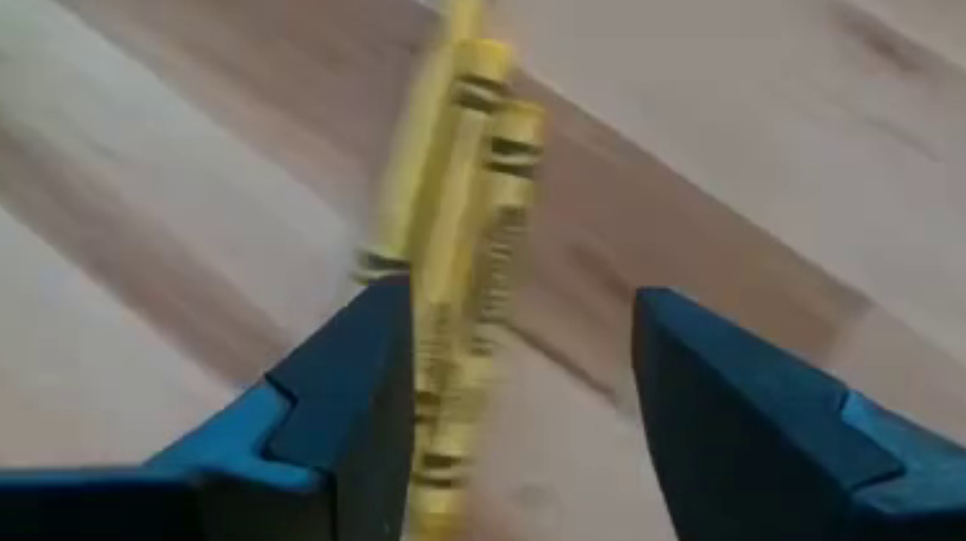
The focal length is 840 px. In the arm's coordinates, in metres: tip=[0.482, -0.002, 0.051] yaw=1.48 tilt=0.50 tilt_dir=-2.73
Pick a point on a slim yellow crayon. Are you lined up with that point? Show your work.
Slim yellow crayon: at (441, 477)
Going straight down, the gripper lands at: (592, 290)
Error right in the image ≈ -0.029 m
Error up in the image ≈ -0.036 m
Image right, in the arm's axes = (cos(yaw), sin(yaw)) = (cos(1.48), sin(1.48)) = (0.091, 0.996)
Image up, in the arm's axes = (-sin(yaw), cos(yaw)) = (-0.996, 0.091)
Move = error right × image right + error up × image up = -0.029 × (0.091, 0.996) + (-0.036) × (-0.996, 0.091) = (0.033, -0.032) m
Target = tip + move = (0.482, -0.002) + (0.033, -0.032) = (0.515, -0.034) m
Distance to move = √(0.033² + (-0.032)²) = 0.046 m
Lined up (within 0.02 m)? 0.046 ≥ 0.02, so no
